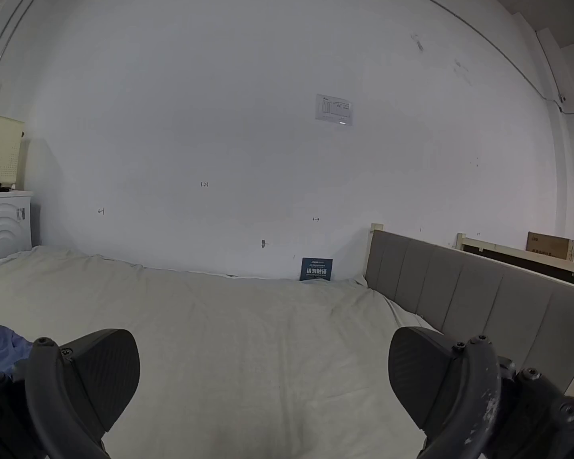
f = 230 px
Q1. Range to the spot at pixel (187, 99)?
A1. 1.02 meters

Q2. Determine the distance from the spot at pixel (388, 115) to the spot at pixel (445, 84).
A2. 0.74 meters

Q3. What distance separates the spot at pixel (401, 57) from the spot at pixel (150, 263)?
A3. 2.13 meters

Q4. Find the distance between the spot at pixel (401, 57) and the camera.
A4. 1.17 meters

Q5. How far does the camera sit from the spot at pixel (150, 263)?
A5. 1.10 meters

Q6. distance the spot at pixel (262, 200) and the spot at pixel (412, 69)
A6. 1.44 meters

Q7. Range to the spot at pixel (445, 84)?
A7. 1.25 meters

